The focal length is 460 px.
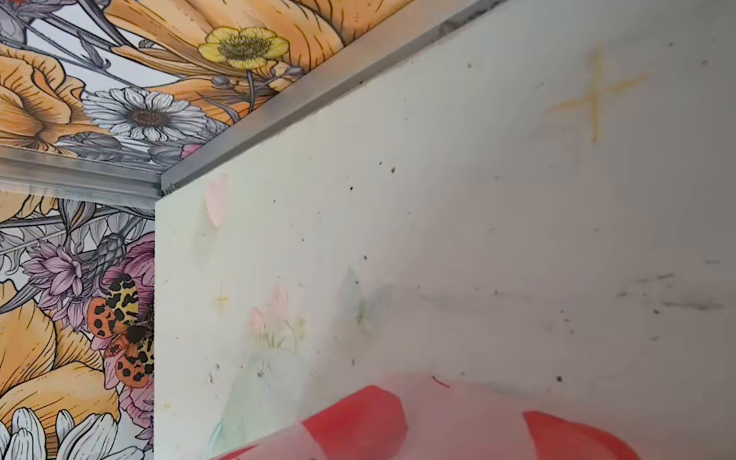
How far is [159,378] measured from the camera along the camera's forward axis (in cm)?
53.2

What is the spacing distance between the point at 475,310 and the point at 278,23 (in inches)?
8.53

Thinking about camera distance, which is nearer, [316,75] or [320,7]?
[320,7]

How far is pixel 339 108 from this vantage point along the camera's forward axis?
1.057 ft

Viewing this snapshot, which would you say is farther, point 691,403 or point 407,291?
point 407,291

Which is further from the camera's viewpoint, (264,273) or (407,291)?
(264,273)

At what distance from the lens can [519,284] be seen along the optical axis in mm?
218

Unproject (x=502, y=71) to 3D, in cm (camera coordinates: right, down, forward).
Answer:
(5.7, -6.4, 24.0)

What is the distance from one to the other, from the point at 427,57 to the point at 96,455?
0.604m

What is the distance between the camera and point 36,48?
0.320 meters

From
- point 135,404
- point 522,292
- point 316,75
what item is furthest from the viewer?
point 135,404

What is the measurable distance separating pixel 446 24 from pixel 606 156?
12.0 cm

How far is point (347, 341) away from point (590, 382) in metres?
0.141

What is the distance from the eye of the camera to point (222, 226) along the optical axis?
434 mm

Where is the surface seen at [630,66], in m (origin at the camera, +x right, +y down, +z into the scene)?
(0.092, -0.053, 0.203)

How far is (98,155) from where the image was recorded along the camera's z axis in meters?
0.548

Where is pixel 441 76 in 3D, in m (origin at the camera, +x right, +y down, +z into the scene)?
(0.034, -0.071, 0.264)

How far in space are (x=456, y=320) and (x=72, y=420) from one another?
0.552 metres

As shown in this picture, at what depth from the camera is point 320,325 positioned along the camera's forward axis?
1.022ft

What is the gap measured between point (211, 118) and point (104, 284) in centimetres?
29.3

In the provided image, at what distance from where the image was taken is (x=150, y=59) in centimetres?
34.8

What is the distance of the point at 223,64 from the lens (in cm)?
36.6

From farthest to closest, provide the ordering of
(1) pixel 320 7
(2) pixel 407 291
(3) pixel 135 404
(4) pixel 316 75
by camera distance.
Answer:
(3) pixel 135 404, (4) pixel 316 75, (1) pixel 320 7, (2) pixel 407 291
